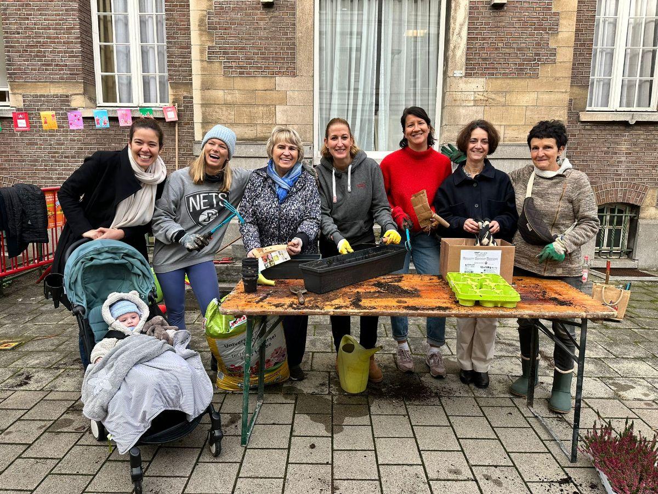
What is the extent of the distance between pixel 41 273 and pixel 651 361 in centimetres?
812

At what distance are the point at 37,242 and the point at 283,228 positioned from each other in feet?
14.0

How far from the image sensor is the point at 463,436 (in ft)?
9.84

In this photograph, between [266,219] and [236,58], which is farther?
[236,58]

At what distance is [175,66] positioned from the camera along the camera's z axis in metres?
7.61

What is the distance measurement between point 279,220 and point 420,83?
5.39 meters

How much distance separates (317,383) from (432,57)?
6.15 m

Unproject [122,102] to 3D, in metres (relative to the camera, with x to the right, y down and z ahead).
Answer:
(-3.90, -2.72, 8.09)

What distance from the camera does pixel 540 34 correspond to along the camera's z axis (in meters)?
6.81

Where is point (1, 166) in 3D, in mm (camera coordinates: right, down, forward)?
(-5977, -1466, 7828)

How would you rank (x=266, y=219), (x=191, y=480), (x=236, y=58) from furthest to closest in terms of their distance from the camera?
(x=236, y=58), (x=266, y=219), (x=191, y=480)

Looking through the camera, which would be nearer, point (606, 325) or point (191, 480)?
point (191, 480)

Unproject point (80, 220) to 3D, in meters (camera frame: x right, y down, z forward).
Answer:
(-1.93, -0.21, 3.34)

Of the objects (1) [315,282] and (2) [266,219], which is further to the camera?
(2) [266,219]

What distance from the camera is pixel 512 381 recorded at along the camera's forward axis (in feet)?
12.4

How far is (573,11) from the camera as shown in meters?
6.74

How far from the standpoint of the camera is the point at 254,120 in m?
7.07

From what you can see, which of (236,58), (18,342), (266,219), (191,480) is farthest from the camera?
(236,58)

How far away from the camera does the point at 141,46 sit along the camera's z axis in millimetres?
7918

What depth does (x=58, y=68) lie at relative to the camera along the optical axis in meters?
7.53

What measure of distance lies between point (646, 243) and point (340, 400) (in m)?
7.09

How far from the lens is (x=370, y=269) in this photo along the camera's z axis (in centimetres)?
316

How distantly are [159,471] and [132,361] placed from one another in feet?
2.37
